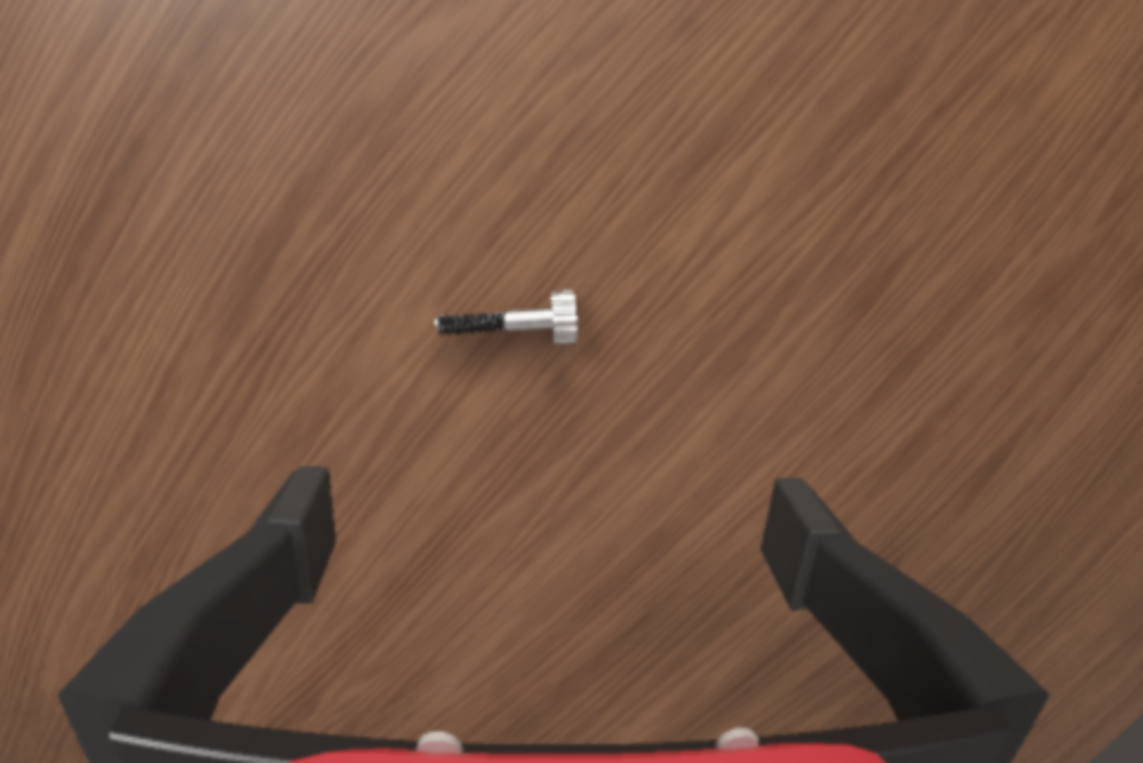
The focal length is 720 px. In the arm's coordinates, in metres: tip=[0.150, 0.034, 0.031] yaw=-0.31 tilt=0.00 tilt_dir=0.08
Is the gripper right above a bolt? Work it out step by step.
Bolt: at (519, 319)
Where the gripper would land: (537, 341)
Error right in the picture ≈ -0.007 m
Error up in the picture ≈ 0.011 m
Picture right, in the arm's axes = (cos(yaw), sin(yaw)) = (cos(-0.31), sin(-0.31)) = (0.952, -0.305)
Picture up, in the arm's axes = (-sin(yaw), cos(yaw)) = (0.305, 0.952)
Move = error right * picture right + error up * picture up = -0.007 * (0.952, -0.305) + 0.011 * (0.305, 0.952) = (-0.003, 0.013) m
New position = tip + move = (0.150, 0.034) + (-0.003, 0.013) = (0.147, 0.047) m
Distance to move = sqrt((-0.003)^2 + 0.013^2) = 0.013 m
Lined up (within 0.02 m)? 0.013 < 0.02, so yes
